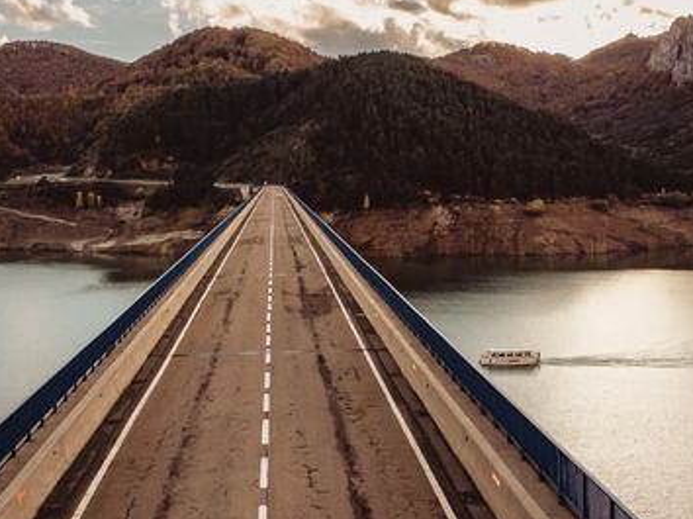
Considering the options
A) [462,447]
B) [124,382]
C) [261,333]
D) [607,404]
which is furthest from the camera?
[607,404]

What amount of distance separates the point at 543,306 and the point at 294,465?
192 ft

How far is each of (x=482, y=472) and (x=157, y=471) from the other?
6.27 meters

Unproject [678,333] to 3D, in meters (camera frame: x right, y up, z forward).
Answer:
(19.67, -4.47, 63.27)

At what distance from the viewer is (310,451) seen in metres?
21.6

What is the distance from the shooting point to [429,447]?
71.9 ft

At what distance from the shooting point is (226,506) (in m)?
18.0

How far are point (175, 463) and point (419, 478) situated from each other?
491 centimetres

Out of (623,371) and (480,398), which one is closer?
(480,398)

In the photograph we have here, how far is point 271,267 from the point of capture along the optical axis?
186 feet

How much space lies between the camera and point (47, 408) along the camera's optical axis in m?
21.3

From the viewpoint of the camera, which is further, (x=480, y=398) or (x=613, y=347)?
(x=613, y=347)

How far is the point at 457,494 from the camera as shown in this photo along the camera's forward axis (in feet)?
61.9

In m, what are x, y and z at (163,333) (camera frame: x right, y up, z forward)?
(-6.42, -2.62, 35.40)

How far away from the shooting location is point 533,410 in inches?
1663

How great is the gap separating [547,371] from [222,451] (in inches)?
1282

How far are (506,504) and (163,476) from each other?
6.61 metres

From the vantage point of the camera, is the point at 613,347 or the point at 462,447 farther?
the point at 613,347

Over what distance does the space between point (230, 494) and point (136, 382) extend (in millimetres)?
9997

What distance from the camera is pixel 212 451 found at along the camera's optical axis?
70.2ft

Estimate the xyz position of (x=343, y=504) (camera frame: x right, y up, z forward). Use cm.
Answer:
(-6, -435, 1818)

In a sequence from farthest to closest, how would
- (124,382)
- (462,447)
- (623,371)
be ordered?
1. (623,371)
2. (124,382)
3. (462,447)

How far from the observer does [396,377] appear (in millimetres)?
28979
